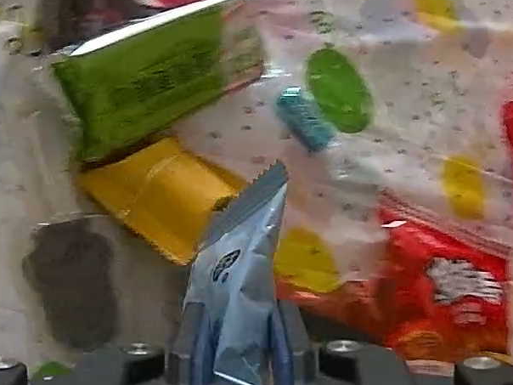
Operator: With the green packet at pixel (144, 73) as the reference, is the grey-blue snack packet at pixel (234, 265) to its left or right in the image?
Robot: right
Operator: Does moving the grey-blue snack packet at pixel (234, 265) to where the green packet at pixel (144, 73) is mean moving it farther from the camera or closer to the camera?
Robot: farther
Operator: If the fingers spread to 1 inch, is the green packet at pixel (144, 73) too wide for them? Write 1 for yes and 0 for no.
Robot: 1
